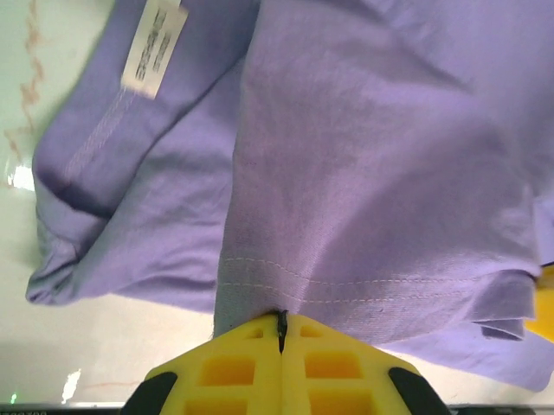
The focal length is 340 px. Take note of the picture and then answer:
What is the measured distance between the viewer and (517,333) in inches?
6.46

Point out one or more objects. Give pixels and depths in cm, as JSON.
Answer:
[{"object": "white label", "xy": [154, 45], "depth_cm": 14.9}]

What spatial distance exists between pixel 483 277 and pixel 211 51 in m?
0.172

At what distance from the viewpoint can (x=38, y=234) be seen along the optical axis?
17.2 centimetres

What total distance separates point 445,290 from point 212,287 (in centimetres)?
13.7

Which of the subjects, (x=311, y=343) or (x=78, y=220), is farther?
(x=78, y=220)

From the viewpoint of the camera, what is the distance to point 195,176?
0.603 feet

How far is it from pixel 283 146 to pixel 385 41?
9.1 centimetres

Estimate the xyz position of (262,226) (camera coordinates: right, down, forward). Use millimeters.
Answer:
(-5, 6, 108)

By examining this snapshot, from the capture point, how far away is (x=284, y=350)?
71 mm

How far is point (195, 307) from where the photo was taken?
0.226 m

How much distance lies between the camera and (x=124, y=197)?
0.176 m

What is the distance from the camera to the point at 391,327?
0.488 ft

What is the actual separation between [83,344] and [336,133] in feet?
0.659

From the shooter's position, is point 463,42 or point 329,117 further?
point 463,42

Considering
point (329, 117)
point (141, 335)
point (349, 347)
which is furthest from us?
point (141, 335)

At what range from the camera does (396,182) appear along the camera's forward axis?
17.4cm

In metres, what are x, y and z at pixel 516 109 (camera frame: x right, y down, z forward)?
(0.159, -0.065, 0.224)
